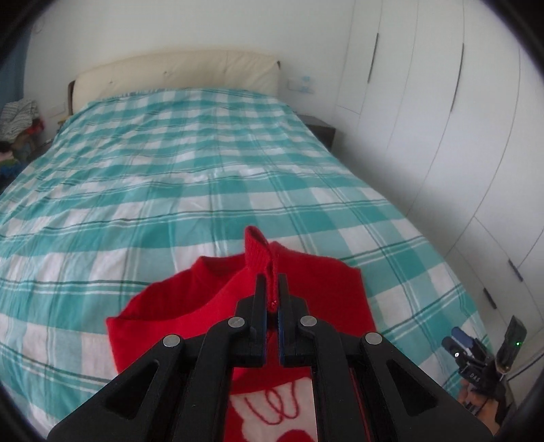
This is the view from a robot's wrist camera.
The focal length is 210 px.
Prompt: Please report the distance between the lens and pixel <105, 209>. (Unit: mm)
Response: Looks like 415 mm.

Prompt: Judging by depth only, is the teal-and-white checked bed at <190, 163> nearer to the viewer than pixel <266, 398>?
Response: no

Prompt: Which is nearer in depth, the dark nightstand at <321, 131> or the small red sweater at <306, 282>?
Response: That's the small red sweater.

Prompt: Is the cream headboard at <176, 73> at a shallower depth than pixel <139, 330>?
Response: no

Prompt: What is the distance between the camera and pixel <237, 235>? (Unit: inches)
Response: Depth: 16.2 in.

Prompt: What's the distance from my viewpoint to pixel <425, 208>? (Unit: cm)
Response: 101.8 cm or so.

